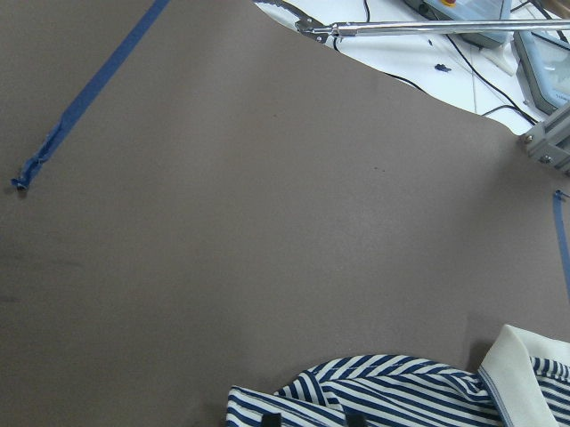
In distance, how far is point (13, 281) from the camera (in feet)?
0.674

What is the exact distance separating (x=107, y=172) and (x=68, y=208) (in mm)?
33

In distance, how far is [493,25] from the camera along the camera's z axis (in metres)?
0.661

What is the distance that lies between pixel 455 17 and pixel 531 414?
2.125ft

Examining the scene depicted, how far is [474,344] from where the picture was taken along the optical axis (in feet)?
0.931

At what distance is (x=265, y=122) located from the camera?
31.9 centimetres

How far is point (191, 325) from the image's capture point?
0.224m

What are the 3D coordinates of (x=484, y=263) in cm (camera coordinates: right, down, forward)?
(15.5, 3.7, 32.3)

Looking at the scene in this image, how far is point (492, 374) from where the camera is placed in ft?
0.848

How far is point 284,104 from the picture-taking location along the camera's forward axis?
33.7 cm

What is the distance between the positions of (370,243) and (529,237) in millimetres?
163

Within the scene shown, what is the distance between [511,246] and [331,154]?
0.169 metres

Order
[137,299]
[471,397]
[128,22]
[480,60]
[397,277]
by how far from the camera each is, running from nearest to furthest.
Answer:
[137,299], [471,397], [397,277], [128,22], [480,60]

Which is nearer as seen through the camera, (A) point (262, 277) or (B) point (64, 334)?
(B) point (64, 334)

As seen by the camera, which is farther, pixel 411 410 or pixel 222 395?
pixel 411 410

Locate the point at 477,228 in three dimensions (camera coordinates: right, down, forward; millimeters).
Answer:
(158, 10, 341)

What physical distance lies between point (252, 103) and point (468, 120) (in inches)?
8.93

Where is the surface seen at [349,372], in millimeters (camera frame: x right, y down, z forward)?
(37, 90, 239)

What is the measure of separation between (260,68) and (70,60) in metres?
0.143

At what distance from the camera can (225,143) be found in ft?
0.969

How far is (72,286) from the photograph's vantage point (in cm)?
21.4

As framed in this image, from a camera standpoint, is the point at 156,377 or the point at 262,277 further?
the point at 262,277

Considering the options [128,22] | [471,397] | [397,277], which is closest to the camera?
[471,397]
